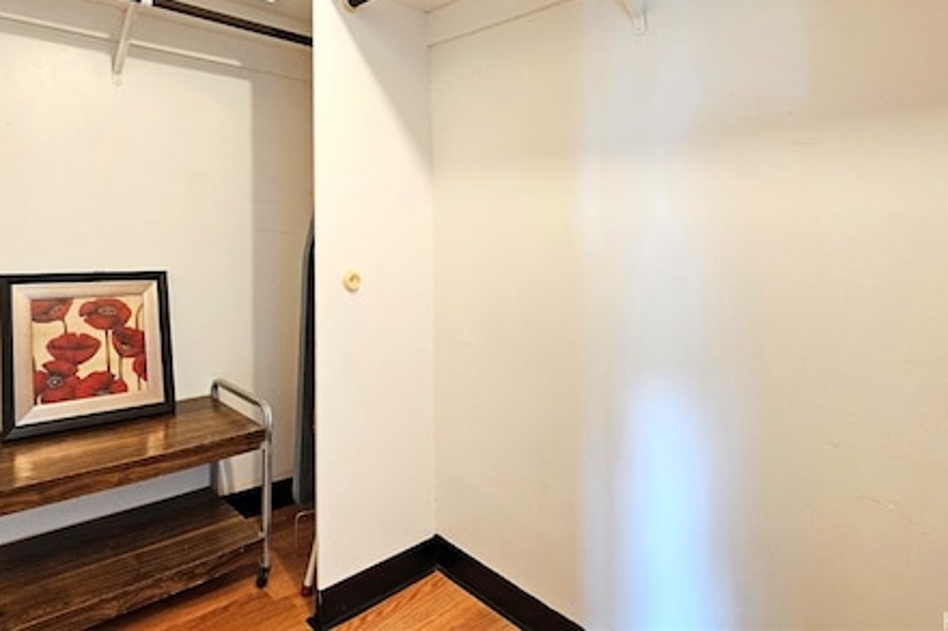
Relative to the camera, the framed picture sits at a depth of 1.9 meters.
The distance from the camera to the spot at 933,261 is 1.2 meters.
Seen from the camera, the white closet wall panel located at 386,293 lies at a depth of 1.9 meters.
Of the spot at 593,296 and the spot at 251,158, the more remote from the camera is the spot at 251,158.
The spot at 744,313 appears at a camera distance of 1.4 meters.
